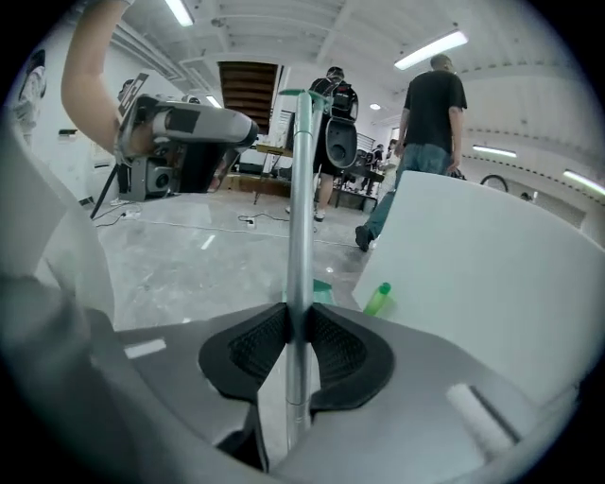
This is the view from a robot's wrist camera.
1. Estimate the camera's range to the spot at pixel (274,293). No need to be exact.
~60 centimetres.
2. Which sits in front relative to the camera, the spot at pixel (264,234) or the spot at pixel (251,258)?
The spot at pixel (251,258).
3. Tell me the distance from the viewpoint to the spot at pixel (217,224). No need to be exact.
~107 centimetres.
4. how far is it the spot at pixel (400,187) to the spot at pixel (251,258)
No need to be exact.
~78 centimetres.
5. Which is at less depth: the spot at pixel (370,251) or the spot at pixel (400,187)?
The spot at pixel (400,187).
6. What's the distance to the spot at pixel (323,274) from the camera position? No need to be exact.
~79 centimetres.
